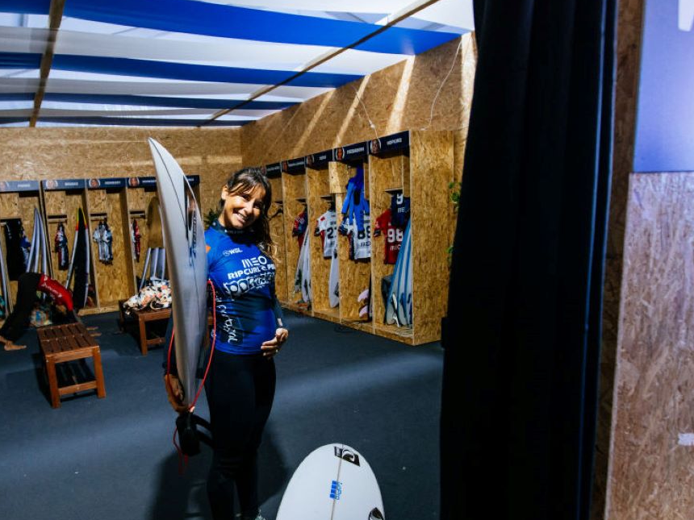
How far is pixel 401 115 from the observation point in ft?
15.9

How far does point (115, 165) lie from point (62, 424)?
15.1 ft

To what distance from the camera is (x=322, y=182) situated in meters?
5.75

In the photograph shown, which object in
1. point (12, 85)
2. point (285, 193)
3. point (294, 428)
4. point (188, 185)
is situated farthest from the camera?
point (285, 193)

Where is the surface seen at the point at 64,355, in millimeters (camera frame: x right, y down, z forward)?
(-2011, 681, 3124)

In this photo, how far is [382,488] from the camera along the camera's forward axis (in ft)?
7.40

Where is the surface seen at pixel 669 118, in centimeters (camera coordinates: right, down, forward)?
(53, -23, 81)

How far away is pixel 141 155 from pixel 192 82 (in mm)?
2641

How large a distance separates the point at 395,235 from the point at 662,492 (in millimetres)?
3818

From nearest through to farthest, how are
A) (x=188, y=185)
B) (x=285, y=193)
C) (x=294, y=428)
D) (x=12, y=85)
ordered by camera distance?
(x=188, y=185), (x=294, y=428), (x=12, y=85), (x=285, y=193)

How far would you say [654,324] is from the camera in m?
0.88

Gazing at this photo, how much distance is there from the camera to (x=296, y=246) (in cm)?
625

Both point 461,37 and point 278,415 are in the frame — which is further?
point 461,37

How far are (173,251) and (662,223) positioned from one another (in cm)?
121

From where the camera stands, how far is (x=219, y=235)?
5.36 ft

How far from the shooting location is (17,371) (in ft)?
13.1

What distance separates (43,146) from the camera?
6.05m

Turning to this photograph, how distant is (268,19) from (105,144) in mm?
4376

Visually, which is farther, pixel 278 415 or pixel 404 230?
pixel 404 230

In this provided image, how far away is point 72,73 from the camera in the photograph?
3.95 meters

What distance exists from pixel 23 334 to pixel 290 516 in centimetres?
499

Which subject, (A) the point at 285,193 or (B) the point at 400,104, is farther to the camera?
(A) the point at 285,193

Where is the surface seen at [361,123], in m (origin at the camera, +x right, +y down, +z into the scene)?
(0.15, -1.58, 5.35)
